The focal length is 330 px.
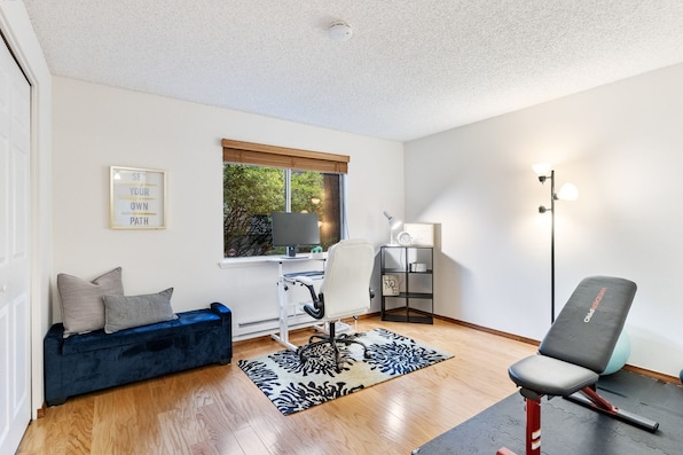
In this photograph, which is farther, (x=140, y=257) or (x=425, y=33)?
(x=140, y=257)

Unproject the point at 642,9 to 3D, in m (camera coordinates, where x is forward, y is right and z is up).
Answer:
(1.90, 1.73, 1.25)

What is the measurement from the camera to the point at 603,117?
116 inches

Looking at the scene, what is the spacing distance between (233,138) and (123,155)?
103cm

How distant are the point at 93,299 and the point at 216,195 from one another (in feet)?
4.54

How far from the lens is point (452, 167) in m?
4.24

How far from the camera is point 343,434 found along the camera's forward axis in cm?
199

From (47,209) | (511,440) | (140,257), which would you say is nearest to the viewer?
(511,440)

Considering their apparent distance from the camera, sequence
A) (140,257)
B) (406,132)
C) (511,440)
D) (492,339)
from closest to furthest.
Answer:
(511,440), (140,257), (492,339), (406,132)

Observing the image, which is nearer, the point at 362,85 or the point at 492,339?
the point at 362,85

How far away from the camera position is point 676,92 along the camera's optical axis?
8.39 ft

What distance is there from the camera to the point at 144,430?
2027 millimetres

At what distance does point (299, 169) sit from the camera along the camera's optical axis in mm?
3979

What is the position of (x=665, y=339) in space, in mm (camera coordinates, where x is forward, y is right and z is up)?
(2631, 2591, -899)

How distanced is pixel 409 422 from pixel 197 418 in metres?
1.39

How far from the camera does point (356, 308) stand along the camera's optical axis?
3.08 metres

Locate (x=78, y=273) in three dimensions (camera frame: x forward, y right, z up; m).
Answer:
(2.71, -2.18, -0.38)

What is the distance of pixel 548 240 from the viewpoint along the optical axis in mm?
3336

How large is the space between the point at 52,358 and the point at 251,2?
2.65m

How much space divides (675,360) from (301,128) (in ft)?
13.3

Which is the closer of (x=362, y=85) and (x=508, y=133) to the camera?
(x=362, y=85)

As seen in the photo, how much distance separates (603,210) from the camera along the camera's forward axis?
2.95 meters

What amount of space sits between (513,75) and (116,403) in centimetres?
395
